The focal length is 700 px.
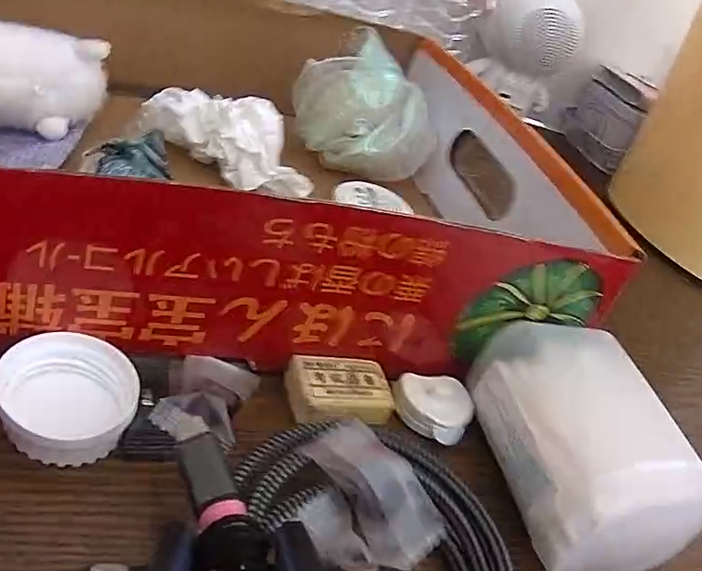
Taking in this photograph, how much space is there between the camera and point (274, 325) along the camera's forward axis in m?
0.21

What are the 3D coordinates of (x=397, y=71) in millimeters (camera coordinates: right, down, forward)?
(26, -109, 344)

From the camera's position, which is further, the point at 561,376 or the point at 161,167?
the point at 161,167

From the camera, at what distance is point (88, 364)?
186 mm

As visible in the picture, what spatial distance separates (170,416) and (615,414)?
0.459 ft

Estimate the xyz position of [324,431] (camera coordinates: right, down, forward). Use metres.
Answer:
(-0.007, 0.042, 0.197)

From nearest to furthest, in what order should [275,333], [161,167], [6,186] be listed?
[6,186] → [275,333] → [161,167]

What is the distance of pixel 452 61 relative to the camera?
1.229ft

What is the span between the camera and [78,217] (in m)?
0.17

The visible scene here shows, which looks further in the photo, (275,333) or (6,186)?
(275,333)

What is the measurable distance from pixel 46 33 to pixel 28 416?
0.21 m

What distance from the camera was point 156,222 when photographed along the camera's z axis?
0.577ft

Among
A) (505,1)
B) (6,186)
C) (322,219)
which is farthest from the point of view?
(505,1)

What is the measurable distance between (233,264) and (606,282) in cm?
13.7

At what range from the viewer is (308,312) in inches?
8.41

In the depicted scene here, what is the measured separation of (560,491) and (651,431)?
0.04 m

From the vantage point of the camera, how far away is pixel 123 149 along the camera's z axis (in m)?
0.27

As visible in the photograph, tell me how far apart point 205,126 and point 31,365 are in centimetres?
16.7

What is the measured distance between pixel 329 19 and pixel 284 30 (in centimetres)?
2.7

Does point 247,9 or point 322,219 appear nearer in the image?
point 322,219

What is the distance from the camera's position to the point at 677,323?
389 mm

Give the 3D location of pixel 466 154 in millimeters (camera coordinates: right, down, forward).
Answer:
(62, -69, 360)

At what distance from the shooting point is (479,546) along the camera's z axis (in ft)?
0.61
